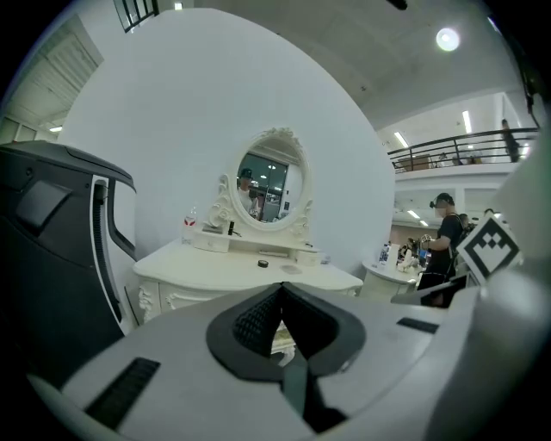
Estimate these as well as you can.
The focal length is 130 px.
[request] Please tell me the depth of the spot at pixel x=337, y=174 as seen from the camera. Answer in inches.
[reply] 39
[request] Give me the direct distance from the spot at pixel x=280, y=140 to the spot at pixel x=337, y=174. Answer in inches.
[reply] 21
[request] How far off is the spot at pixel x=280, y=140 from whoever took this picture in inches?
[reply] 31
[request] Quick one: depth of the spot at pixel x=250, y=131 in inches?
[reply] 28
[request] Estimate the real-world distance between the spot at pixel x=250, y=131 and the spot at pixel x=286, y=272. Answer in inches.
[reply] 33
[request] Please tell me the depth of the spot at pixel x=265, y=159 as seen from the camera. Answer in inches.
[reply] 32
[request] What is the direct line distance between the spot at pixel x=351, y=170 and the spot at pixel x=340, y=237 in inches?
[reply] 24
